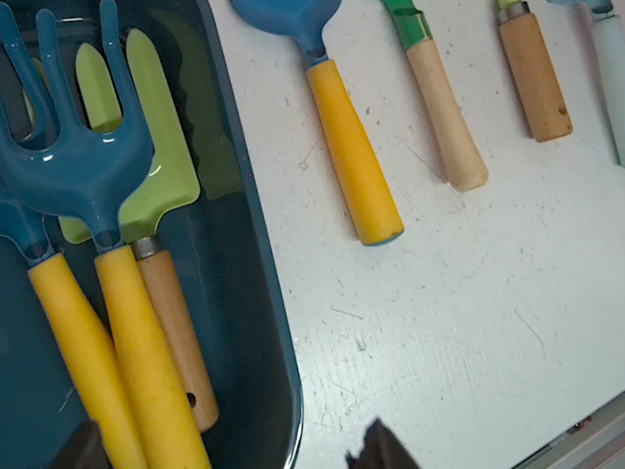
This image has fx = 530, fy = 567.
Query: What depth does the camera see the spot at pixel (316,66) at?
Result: 11.7 in
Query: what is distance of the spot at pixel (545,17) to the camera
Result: 15.7 in
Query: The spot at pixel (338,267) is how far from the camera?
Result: 12.5 in
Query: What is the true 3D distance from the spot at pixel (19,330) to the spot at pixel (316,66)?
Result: 8.0 in
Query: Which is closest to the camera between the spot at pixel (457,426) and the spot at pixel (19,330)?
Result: the spot at pixel (19,330)
